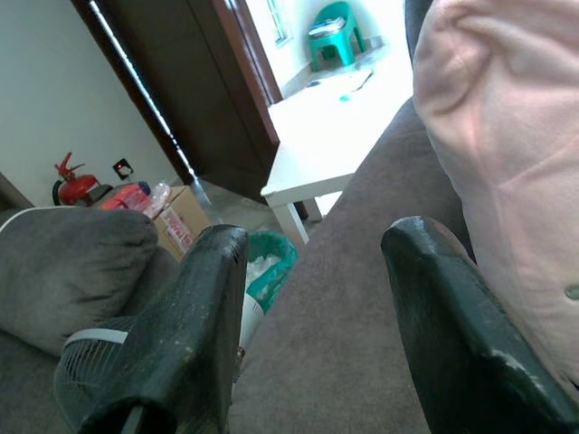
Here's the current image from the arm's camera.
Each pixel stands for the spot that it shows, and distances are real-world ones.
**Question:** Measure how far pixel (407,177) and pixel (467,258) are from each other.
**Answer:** roughly 40.7 centimeters

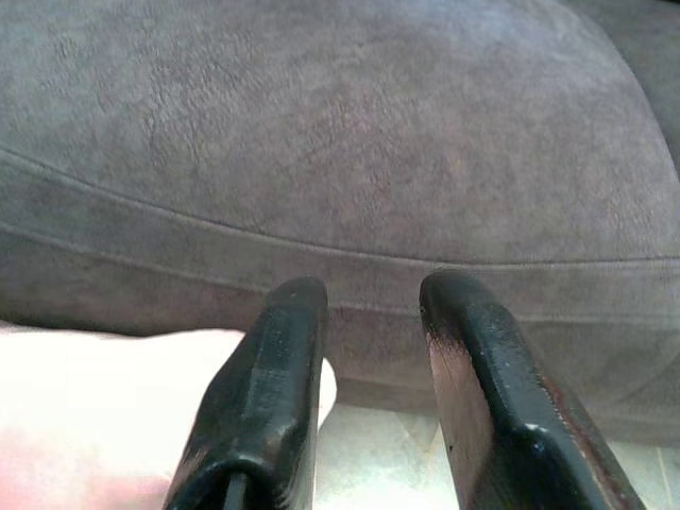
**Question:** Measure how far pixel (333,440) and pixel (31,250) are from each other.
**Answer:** roughly 41.5 centimeters

